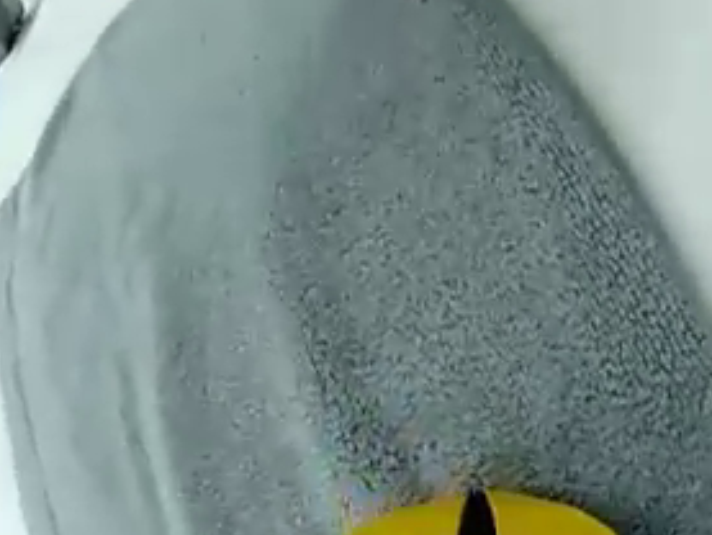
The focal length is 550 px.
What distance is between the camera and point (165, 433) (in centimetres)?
18.6

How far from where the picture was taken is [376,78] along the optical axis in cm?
15.8

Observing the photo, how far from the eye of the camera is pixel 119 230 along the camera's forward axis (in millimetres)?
224

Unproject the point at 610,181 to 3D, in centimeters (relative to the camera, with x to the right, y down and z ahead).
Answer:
(5.8, -2.0, 11.5)

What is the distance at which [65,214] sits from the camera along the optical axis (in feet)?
0.869

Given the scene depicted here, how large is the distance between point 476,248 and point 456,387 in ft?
0.112

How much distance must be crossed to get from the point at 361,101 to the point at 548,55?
0.188 ft

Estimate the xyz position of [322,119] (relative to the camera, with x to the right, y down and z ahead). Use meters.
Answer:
(-0.012, -0.046, 0.166)

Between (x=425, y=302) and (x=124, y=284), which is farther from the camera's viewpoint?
(x=124, y=284)

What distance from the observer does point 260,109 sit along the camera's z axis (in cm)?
18.4

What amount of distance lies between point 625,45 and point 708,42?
0.022m

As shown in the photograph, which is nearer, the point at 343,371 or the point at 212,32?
the point at 343,371

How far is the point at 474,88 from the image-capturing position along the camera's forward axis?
0.139 meters

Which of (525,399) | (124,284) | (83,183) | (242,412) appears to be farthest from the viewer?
(83,183)

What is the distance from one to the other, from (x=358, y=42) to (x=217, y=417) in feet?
0.420

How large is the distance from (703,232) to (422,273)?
6.9 cm

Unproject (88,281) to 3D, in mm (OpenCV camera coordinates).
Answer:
(-128, 7, 235)

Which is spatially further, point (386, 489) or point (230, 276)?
point (230, 276)

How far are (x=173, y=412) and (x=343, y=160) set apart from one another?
107 mm

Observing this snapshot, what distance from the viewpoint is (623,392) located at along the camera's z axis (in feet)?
0.344

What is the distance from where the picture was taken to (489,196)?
0.131m

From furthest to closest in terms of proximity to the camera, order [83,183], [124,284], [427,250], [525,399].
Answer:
[83,183] → [124,284] → [427,250] → [525,399]

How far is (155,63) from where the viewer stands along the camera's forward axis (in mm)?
239
